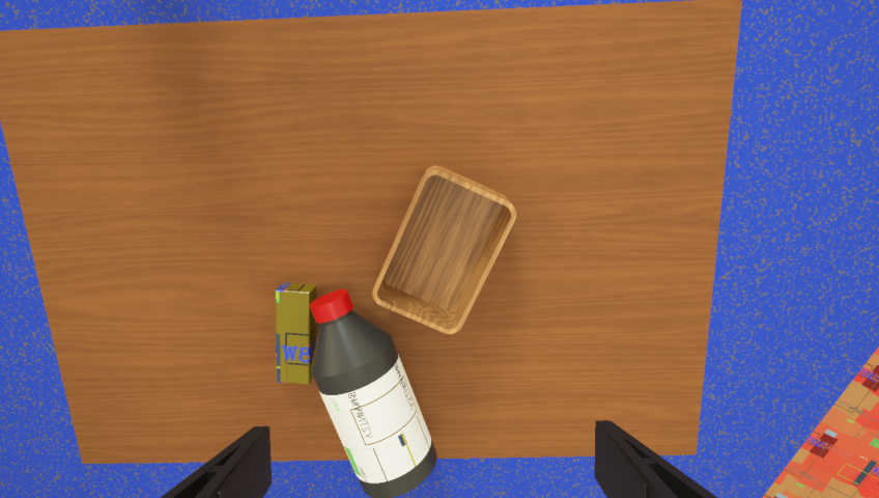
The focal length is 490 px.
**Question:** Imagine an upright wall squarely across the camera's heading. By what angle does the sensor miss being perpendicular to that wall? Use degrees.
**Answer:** about 14°

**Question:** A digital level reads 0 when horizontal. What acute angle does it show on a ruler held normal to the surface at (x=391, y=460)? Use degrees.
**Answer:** about 76°

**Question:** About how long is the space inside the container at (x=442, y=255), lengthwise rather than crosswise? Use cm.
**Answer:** about 10 cm

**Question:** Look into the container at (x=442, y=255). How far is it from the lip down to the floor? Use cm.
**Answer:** about 4 cm

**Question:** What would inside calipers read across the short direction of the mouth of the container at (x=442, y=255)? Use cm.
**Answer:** about 6 cm

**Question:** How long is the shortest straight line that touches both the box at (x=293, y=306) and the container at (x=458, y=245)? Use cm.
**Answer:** about 5 cm

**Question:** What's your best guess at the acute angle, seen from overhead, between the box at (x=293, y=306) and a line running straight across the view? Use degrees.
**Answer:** about 86°

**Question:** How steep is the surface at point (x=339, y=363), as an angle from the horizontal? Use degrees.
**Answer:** about 33°

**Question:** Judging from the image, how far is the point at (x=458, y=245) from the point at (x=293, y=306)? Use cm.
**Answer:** about 14 cm

